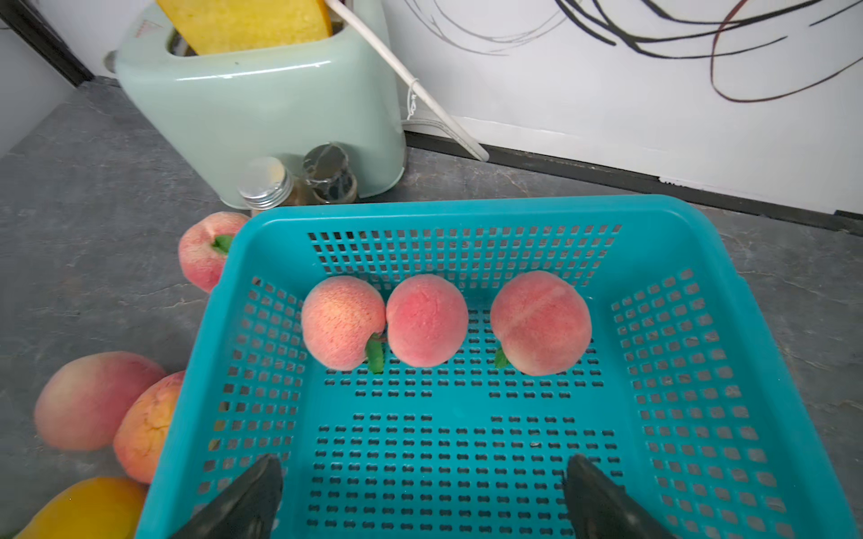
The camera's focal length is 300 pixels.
the orange-red peach at (427, 307)_width (cm): 6.5
distance from camera to the orange-red peach at (427, 307) (cm): 23.2
the pink peach at (205, 242) / the orange-red peach at (427, 307) distance (cm): 21.8
measured depth of the basket (cm): 25.4
